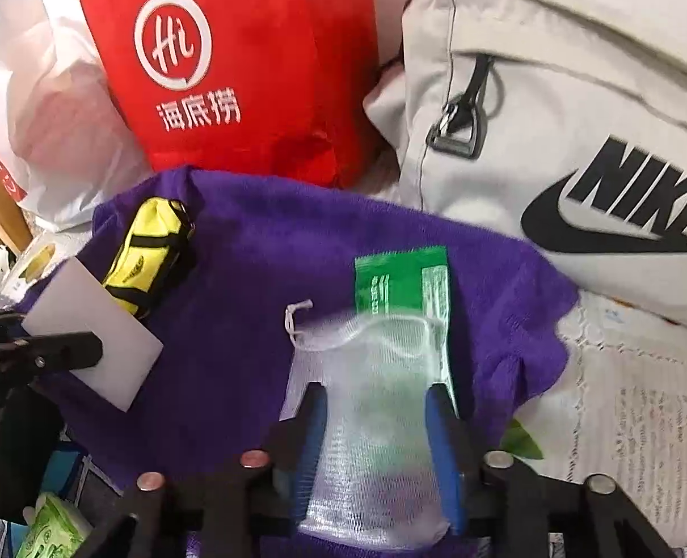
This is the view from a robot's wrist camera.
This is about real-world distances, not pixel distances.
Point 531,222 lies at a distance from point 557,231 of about 1.6 centimeters.
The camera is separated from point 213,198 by 27.3 centimeters.
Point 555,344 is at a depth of 13.1 centimeters.
